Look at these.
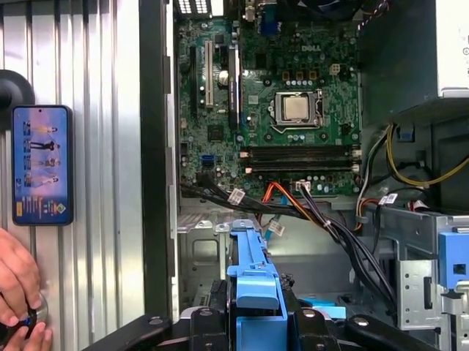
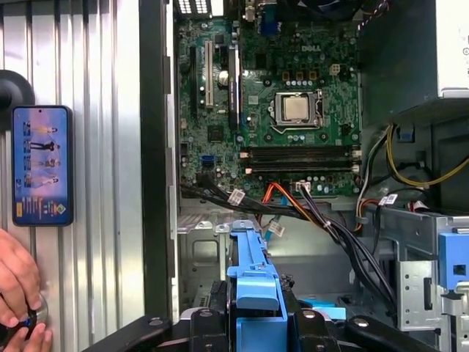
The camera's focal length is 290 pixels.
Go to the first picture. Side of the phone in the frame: left.
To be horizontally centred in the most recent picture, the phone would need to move right.
